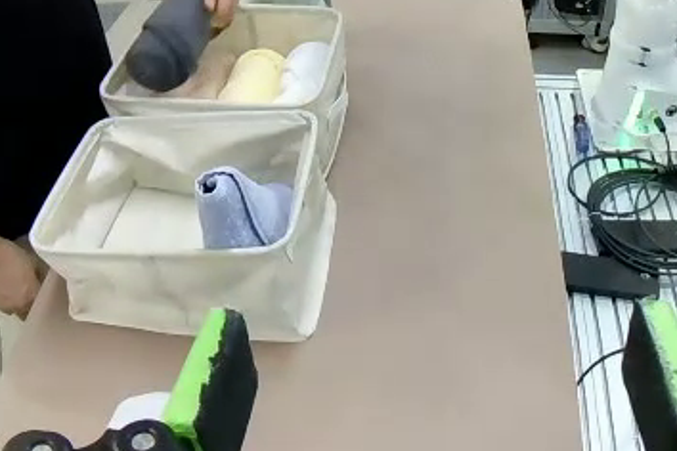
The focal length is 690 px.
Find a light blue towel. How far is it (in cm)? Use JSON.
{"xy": [243, 213], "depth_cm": 59.6}
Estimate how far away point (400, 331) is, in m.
0.69
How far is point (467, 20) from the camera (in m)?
1.18
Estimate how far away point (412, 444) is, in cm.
59.1
